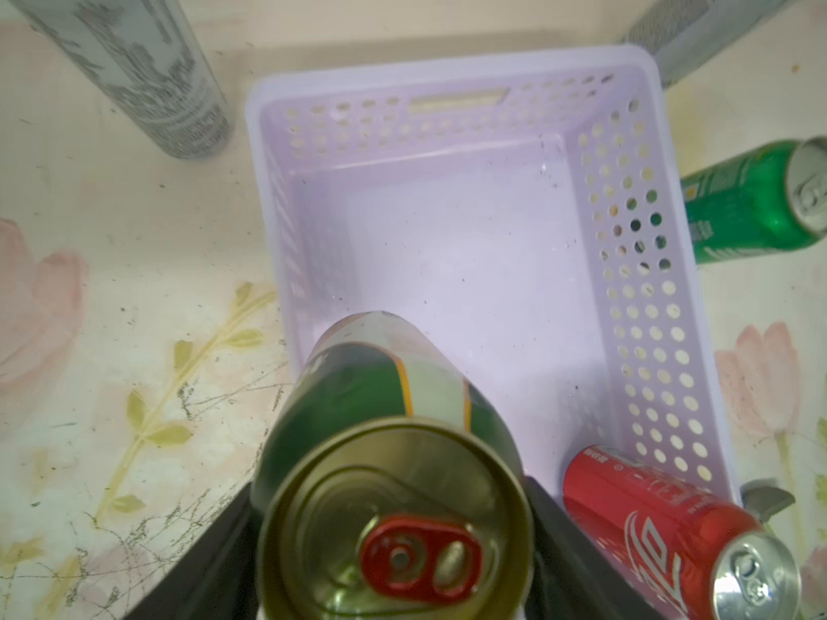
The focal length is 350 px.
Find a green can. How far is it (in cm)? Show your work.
Location: (779, 197)
Opposite edges: (764, 145), (783, 251)
Span in the image = √((783 − 764)² + (251 − 145)²) = 108 px
True span ≈ 6.1 cm
Depth = focal length × true span ÷ span in the image = 350 × 6.1 ÷ 108 = 19.8 cm
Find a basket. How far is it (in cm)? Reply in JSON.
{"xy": [469, 188], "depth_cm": 28.6}
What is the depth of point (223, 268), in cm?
25.4
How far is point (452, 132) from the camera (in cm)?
26.0
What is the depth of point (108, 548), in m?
0.235
